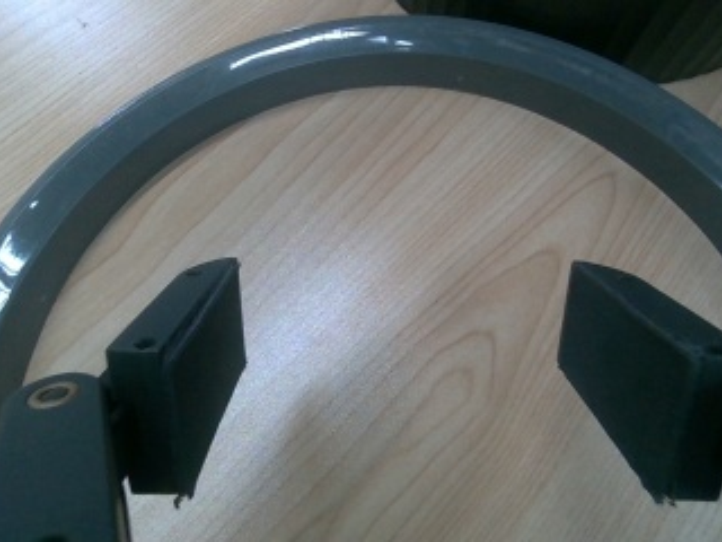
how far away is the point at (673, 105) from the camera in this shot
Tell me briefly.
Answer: 16 cm.
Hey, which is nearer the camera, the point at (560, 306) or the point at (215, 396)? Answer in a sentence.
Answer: The point at (215, 396) is nearer the lens.
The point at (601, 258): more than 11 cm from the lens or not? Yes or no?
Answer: yes
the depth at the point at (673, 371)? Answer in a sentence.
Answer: The depth is 7 cm.
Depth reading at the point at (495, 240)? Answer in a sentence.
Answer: The camera is 16 cm from the point at (495, 240).
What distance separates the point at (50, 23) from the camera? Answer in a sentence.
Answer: It's roughly 21 cm from the lens.
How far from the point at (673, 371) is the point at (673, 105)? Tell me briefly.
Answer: Somewhere around 13 cm.
